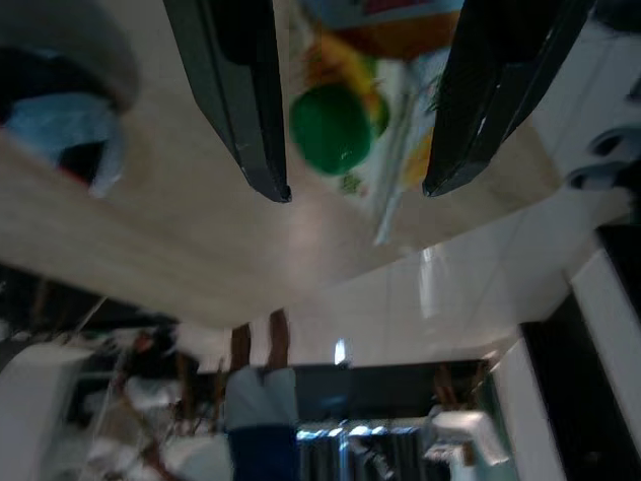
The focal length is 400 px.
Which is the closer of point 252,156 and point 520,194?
point 252,156

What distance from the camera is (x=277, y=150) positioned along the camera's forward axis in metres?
0.090

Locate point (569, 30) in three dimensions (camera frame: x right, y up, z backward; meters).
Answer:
(0.038, 0.032, -0.062)

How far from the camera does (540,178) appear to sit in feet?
1.491

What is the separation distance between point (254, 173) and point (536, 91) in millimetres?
57

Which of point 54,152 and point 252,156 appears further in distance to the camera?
point 54,152

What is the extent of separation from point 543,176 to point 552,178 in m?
0.017

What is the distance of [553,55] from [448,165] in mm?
33

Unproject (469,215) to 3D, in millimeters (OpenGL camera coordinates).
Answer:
(189, 31, -512)

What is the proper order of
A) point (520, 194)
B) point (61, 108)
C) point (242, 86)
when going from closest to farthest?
point (242, 86)
point (61, 108)
point (520, 194)

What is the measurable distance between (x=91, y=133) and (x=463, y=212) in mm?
409

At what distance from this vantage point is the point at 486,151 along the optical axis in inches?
3.30

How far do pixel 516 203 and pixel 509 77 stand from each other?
18.76 inches

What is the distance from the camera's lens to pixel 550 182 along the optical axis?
1.525 ft

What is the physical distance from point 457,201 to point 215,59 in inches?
18.16

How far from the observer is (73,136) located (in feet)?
0.953

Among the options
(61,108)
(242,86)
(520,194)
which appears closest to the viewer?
(242,86)

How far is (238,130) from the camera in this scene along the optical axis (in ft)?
0.253

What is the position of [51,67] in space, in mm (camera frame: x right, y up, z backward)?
(-192, 124, -288)

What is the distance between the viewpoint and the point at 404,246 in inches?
22.66

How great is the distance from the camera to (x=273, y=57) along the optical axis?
7.4 cm

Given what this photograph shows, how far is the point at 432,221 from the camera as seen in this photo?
1.711 ft
